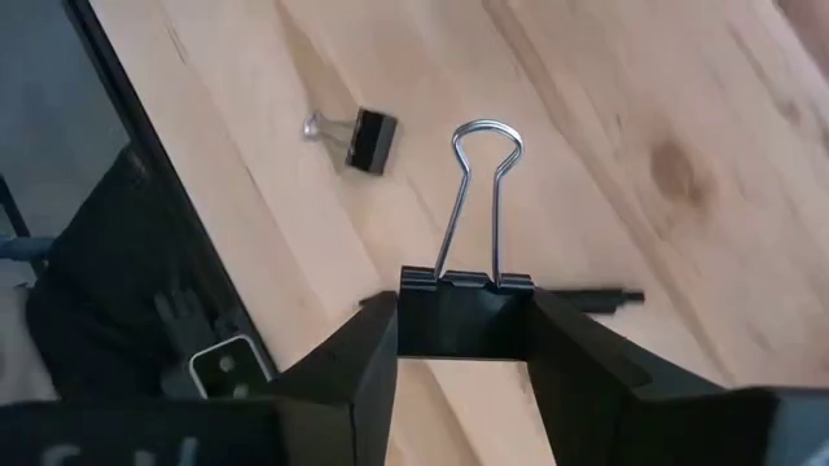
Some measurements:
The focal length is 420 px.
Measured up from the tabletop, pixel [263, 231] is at 0.0 centimeters.
